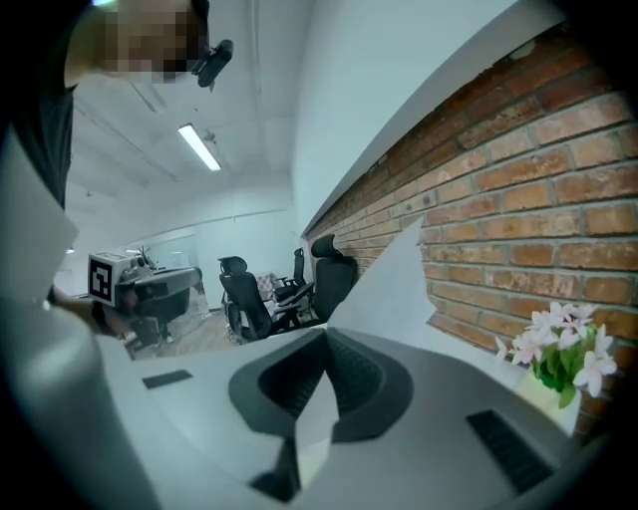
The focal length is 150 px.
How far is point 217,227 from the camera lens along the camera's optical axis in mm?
3122

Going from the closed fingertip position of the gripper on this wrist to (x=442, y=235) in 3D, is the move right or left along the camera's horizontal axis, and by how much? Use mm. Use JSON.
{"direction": "right", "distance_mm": 374}

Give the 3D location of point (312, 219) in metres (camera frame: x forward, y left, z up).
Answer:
(1.726, 0.142, 0.396)

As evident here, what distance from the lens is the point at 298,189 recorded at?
2.375 metres

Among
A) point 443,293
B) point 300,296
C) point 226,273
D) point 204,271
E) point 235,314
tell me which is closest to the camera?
point 443,293

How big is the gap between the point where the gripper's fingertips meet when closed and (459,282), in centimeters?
47.6

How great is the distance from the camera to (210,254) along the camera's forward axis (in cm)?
307.1

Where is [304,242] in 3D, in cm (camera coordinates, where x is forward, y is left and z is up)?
(354.9, 48.0, 25.9)

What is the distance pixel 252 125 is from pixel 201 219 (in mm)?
2506

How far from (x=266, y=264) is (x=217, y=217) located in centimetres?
167.5

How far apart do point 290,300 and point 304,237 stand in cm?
213.9

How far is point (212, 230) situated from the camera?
309.2cm

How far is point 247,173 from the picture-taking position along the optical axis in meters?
3.297

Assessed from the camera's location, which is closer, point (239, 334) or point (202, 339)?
point (239, 334)

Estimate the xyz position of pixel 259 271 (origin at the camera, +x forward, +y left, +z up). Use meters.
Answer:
(3.311, 1.511, -0.422)

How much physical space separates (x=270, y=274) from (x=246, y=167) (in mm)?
2617

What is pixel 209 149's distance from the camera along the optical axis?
187.9 cm

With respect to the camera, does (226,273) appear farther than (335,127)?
Yes

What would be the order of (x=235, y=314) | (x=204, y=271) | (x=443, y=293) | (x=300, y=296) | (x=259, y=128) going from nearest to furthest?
(x=443, y=293), (x=235, y=314), (x=300, y=296), (x=259, y=128), (x=204, y=271)

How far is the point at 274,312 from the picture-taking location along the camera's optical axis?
1.224 metres

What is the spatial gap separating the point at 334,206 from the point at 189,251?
3.783 meters

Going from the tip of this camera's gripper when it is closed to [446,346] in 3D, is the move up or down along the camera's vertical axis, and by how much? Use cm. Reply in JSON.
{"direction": "down", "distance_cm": 23.3}

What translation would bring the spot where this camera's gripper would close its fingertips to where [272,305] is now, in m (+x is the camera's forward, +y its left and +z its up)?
(1.523, 0.594, -0.548)

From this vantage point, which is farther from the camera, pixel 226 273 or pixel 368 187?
pixel 226 273

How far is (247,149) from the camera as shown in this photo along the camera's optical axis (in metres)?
2.447

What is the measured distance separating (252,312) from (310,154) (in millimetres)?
1551

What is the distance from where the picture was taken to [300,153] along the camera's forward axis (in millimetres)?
1721
